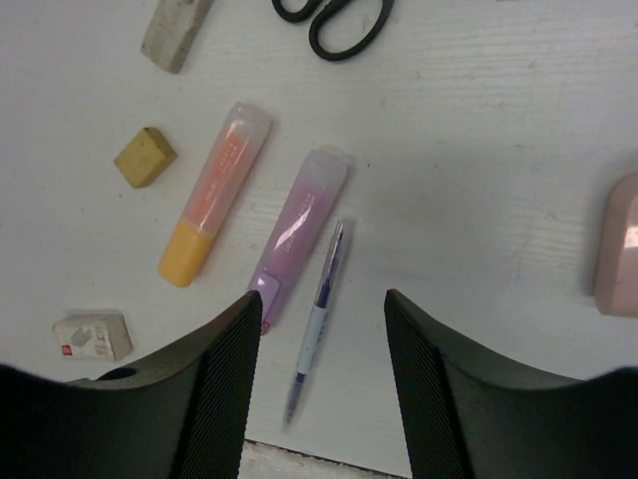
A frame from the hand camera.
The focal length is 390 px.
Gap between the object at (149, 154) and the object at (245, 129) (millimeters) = 21
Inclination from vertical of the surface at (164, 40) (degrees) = 86
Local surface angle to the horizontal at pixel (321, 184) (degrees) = 18
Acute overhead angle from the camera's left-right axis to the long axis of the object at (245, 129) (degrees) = 61
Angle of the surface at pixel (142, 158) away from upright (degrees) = 89
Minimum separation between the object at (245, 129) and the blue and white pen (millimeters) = 56
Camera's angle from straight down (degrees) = 23
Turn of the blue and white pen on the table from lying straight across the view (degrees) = 75
